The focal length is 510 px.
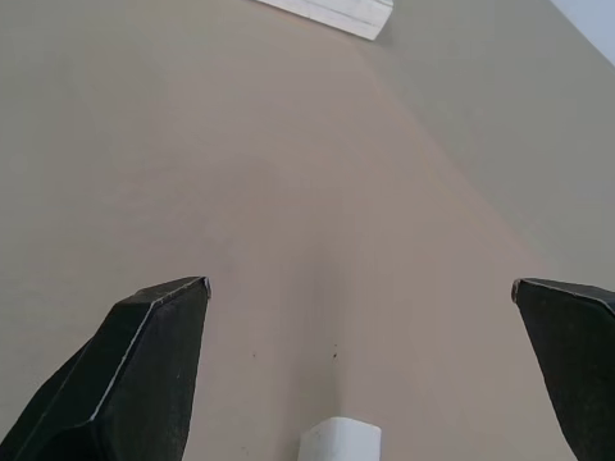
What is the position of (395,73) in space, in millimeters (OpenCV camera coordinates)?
(70, -126, 404)

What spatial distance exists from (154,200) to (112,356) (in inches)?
7.38

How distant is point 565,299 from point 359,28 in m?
0.353

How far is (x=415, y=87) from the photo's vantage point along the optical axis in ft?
1.334

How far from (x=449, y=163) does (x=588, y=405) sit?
312 millimetres

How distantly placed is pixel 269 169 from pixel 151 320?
0.220m

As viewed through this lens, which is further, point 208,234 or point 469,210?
point 469,210

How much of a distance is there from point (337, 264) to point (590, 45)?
586mm

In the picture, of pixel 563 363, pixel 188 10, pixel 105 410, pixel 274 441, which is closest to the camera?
pixel 105 410

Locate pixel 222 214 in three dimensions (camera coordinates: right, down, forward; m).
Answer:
(-0.043, -0.008, 0.258)

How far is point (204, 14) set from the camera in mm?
336

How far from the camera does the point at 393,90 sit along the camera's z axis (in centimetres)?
39.1

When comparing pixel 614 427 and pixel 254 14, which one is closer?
pixel 614 427

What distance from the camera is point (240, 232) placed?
0.841 feet

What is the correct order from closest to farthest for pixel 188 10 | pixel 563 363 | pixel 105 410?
pixel 105 410
pixel 563 363
pixel 188 10

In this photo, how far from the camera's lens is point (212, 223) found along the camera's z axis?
0.827ft

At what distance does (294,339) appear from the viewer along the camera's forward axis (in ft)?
0.775

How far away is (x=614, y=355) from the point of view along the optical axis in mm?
70

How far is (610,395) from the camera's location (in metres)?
0.071

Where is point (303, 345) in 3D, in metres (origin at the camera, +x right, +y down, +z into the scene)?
(-0.002, 0.054, 0.236)

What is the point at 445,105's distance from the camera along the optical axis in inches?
16.23

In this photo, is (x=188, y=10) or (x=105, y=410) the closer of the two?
(x=105, y=410)

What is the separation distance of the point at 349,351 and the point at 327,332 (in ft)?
0.046
